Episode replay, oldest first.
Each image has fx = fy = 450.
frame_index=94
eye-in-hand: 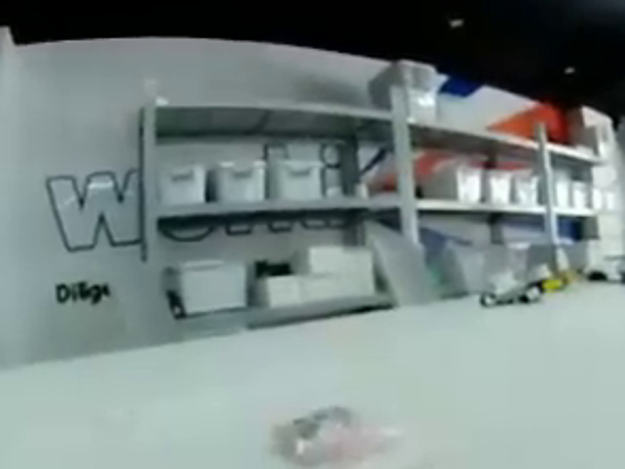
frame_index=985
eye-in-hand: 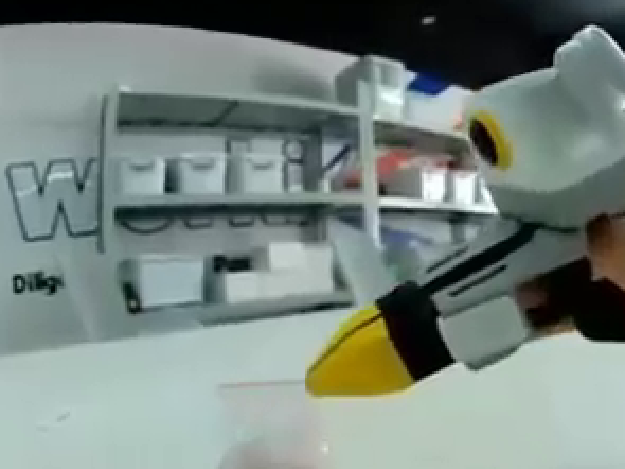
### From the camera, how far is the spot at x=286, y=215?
Approximately 330 cm.

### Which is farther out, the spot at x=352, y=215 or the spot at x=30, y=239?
The spot at x=352, y=215.

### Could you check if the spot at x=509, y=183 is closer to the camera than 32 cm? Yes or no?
Yes.

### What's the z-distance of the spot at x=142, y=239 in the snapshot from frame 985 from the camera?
Approximately 280 cm.

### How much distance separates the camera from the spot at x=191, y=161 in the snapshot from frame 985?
Approximately 253 cm.

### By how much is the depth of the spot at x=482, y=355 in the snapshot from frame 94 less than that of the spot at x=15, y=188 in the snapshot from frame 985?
178 cm.

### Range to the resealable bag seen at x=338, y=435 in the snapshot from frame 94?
Approximately 33 cm.

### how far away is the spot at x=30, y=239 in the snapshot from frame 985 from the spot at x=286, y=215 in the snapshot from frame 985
Approximately 181 cm.

